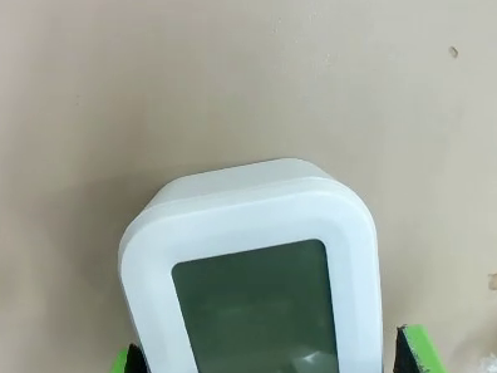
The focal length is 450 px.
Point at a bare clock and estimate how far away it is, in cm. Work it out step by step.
Pixel: (250, 327)
Edge pixels: (138, 334), (381, 328)
Size in the image = √((381 − 138)² + (334 − 328)²) = 243 px
Actual size ≈ 6.8 cm
Depth = focal length × actual size / size in the image = 450 × 6.8 / 243 = 12.6 cm
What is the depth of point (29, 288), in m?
0.164
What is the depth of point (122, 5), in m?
0.136
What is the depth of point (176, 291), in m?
0.117
